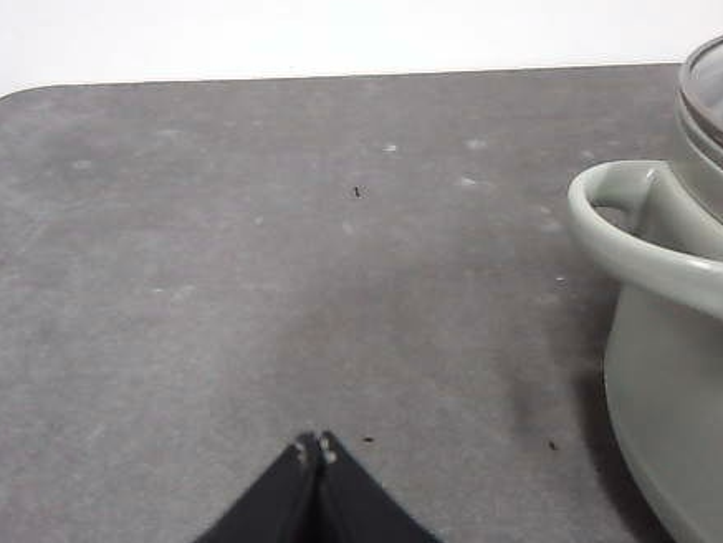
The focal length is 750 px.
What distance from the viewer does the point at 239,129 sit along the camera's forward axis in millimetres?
636

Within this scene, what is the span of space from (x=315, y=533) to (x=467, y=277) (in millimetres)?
317

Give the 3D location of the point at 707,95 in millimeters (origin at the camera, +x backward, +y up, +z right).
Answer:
(-260, 58, 114)

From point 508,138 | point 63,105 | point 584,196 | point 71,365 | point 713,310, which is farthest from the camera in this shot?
point 63,105

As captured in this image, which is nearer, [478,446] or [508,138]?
[478,446]

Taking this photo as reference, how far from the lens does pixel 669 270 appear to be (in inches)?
7.31

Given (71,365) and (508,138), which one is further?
(508,138)

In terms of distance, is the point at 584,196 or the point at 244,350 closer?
the point at 584,196

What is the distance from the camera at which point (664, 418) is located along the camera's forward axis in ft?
0.767

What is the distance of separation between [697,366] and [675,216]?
42 mm

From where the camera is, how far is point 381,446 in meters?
0.304

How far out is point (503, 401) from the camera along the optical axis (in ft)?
1.079

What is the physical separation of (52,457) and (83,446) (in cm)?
1.3

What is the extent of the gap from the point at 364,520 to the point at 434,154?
1.640 feet

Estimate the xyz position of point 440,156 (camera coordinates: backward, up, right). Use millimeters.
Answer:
(-574, 86, 59)

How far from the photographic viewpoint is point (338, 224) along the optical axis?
0.480 metres

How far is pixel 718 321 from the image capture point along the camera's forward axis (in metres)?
0.201

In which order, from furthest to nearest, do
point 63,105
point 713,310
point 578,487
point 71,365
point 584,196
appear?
point 63,105, point 71,365, point 578,487, point 584,196, point 713,310

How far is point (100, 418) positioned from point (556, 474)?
0.626 ft

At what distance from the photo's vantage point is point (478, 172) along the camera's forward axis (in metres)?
0.545

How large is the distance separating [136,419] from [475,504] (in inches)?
5.77

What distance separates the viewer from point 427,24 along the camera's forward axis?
2.465 feet

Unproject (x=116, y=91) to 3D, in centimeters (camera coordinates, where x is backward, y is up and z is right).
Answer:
(-73.7, 17.7, -24.1)
